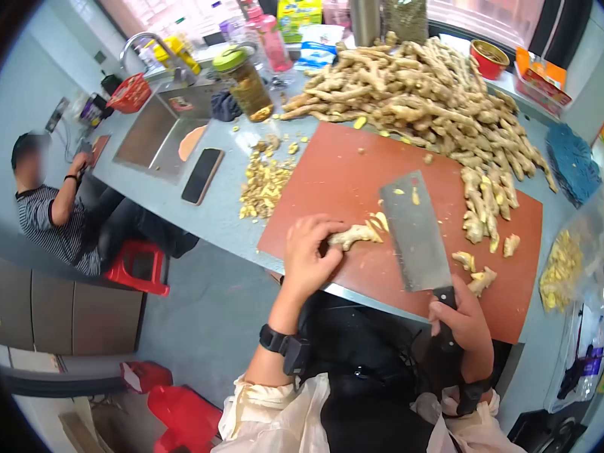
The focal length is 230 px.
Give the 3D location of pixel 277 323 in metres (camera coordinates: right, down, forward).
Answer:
(-0.040, 0.152, 0.339)

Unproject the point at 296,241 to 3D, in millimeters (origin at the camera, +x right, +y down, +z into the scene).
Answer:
(-9, 24, 358)

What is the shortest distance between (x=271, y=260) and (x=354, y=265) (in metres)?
0.152

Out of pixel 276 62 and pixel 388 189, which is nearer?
pixel 388 189

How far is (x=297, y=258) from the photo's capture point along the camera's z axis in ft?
1.129

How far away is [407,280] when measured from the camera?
33.3cm

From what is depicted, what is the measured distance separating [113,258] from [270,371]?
1.257 metres

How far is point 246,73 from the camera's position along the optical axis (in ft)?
1.290

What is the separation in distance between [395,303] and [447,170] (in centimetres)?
26.4

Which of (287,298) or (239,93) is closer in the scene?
(287,298)

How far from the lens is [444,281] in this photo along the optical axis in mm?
279

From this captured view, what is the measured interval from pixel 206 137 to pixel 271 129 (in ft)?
0.647

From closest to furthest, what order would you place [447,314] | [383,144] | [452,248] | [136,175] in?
[447,314]
[452,248]
[383,144]
[136,175]

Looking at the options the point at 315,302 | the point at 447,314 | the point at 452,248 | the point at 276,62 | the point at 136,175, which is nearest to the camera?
the point at 447,314

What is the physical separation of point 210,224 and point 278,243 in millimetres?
179

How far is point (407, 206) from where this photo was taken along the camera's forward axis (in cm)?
32.1

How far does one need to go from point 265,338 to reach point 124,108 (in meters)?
1.126

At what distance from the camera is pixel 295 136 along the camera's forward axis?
49.1 cm

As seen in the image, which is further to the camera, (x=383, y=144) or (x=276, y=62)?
(x=276, y=62)

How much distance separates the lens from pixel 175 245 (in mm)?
1326

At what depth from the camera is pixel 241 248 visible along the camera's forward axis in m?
0.445

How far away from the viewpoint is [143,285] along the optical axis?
1238mm

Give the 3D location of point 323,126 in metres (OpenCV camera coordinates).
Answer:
(0.043, -0.214, 0.464)
